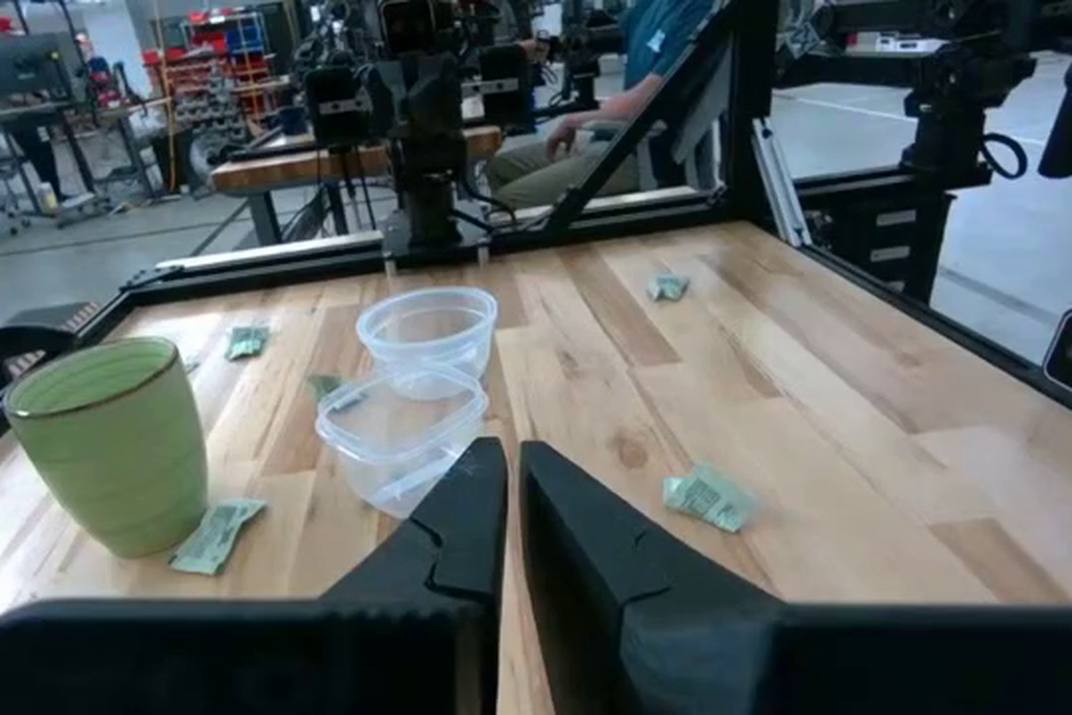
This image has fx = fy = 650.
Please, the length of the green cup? 12.7 cm.
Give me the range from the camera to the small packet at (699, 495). 35.4 cm.
